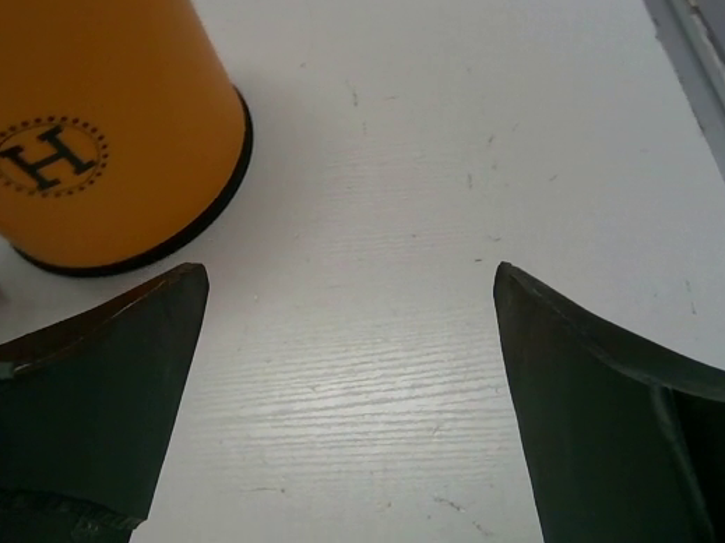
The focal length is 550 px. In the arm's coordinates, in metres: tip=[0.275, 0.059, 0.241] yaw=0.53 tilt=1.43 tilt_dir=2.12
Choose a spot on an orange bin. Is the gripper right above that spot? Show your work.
Orange bin: at (87, 126)
Going straight down, the gripper lands at: (410, 432)
Error right in the picture ~ -0.174 m
Error up in the picture ~ 0.146 m
Picture right, in the arm's axes = (cos(yaw), sin(yaw)) = (cos(0.53), sin(0.53)) = (0.863, 0.506)
Picture up, in the arm's axes = (-sin(yaw), cos(yaw)) = (-0.506, 0.863)
Move = error right * picture right + error up * picture up = -0.174 * (0.863, 0.506) + 0.146 * (-0.506, 0.863) = (-0.224, 0.038) m
Goal = tip + move = (0.275, 0.059) + (-0.224, 0.038) = (0.051, 0.097) m
Distance to move = sqrt((-0.224)**2 + 0.038**2) = 0.227 m
Lined up (within 0.02 m)? 0.227 >= 0.02, so no
